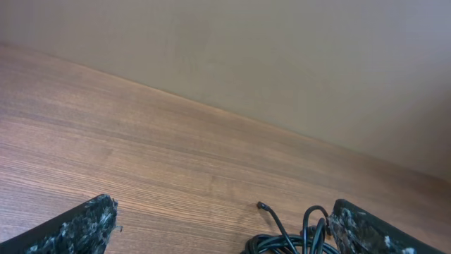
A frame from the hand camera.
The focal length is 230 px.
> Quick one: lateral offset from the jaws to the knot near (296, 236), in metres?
0.093 to the right
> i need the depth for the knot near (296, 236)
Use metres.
0.297
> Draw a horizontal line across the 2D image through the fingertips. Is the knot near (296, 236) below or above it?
below
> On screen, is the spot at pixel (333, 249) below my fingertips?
yes
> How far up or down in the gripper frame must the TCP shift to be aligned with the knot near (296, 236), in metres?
0.186 down
